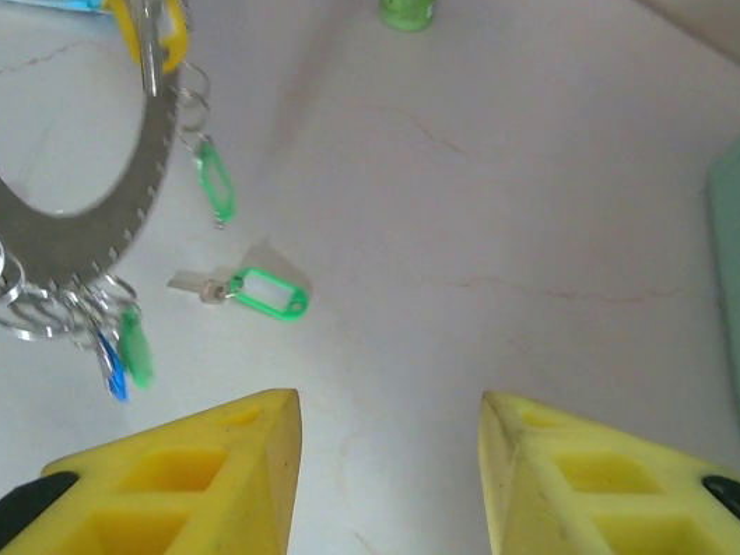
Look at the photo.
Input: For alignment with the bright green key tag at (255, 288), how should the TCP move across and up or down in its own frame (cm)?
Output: left 8.0cm and down 11.1cm
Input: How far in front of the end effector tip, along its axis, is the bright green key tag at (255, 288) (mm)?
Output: ~203mm
